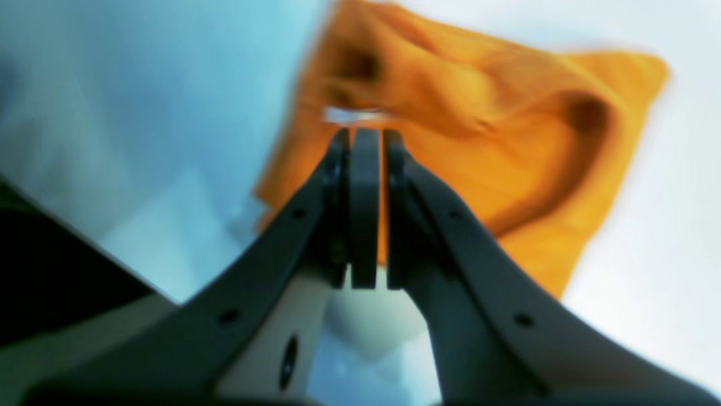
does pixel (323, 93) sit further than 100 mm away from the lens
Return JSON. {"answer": true}
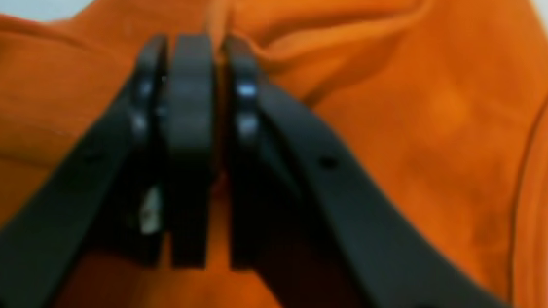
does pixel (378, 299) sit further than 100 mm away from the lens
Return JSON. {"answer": false}
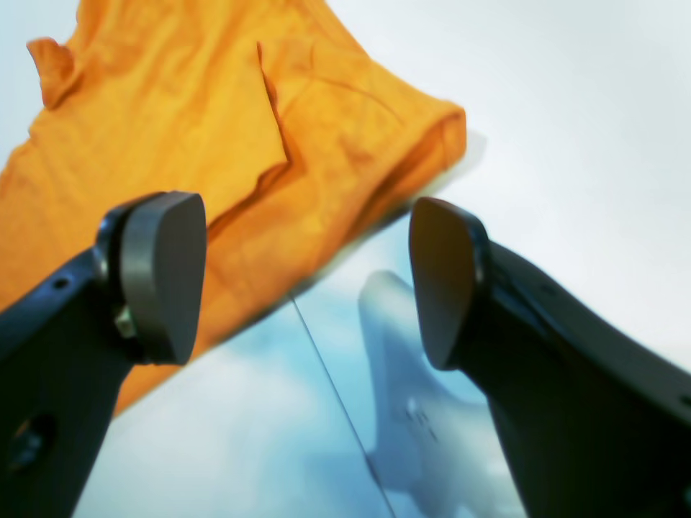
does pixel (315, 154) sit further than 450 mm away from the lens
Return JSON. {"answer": false}
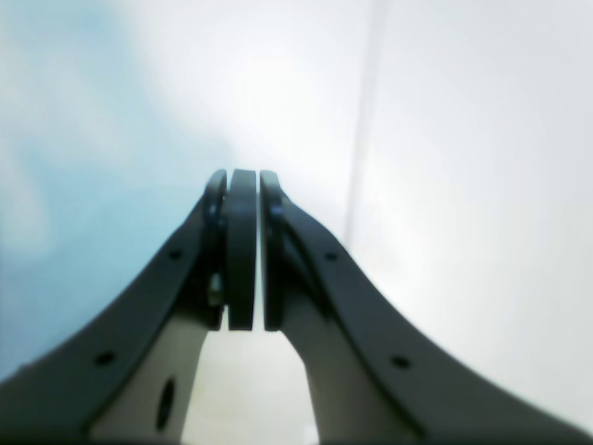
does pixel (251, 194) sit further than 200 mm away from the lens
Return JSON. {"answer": false}
